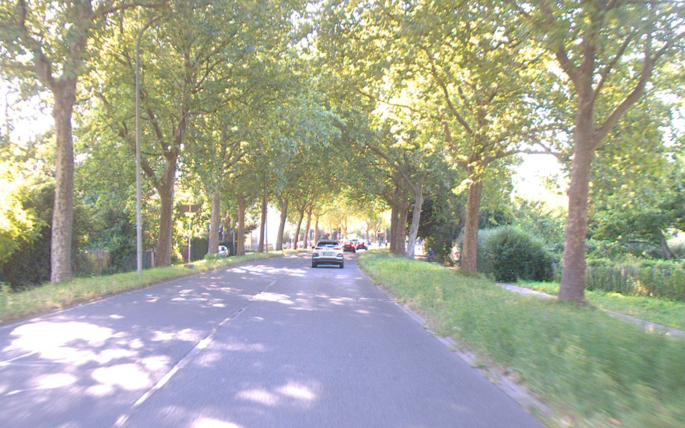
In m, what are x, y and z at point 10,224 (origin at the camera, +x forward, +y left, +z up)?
(32.43, 13.36, -0.38)

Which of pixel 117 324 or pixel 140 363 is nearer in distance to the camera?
pixel 140 363

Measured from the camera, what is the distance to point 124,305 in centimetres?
1783

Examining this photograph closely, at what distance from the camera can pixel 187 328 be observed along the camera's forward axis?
540 inches

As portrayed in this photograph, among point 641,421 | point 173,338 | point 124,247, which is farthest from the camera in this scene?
point 124,247

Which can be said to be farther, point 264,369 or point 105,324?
point 105,324

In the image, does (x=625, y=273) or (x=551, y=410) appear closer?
(x=551, y=410)

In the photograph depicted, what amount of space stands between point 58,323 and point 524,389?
8979mm

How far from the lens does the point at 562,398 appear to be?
7.54 m

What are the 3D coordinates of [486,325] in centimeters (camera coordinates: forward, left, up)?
(1040, -183, -135)

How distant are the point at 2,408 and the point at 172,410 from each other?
1500 mm

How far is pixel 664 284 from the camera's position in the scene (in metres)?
36.4

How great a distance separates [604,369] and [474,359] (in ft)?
11.6

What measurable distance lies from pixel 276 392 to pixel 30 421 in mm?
2377

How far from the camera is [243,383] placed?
336 inches

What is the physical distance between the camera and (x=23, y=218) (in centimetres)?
3189

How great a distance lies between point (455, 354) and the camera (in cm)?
1107

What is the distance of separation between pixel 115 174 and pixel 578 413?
36.6 metres

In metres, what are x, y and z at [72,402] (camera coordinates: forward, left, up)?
(7.50, 2.53, -1.68)

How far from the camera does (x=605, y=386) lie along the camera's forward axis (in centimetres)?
699

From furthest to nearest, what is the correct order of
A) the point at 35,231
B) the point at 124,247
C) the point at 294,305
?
1. the point at 124,247
2. the point at 35,231
3. the point at 294,305

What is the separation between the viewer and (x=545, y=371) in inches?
300

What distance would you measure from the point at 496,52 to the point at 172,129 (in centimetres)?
2338
